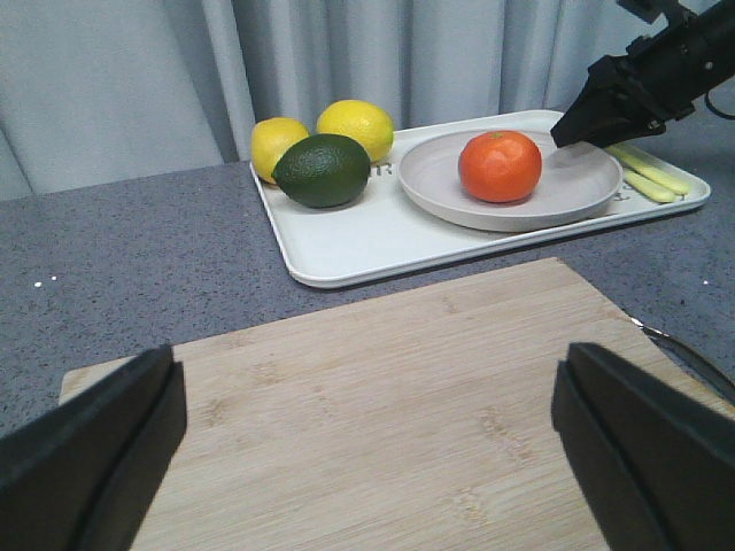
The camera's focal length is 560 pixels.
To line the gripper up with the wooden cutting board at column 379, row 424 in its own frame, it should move 0.8 cm right and 10.7 cm down.
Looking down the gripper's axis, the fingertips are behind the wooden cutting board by 13.7 cm.
